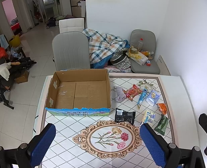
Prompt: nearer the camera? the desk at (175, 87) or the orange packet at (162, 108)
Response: orange packet

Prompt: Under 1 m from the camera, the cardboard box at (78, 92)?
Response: yep

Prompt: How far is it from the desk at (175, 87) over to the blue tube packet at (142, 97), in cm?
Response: 38.8

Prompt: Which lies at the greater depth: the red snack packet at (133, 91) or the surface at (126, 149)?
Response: red snack packet at (133, 91)

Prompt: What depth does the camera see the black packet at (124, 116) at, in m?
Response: 0.522

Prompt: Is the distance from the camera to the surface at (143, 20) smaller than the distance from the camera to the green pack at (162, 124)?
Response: nope

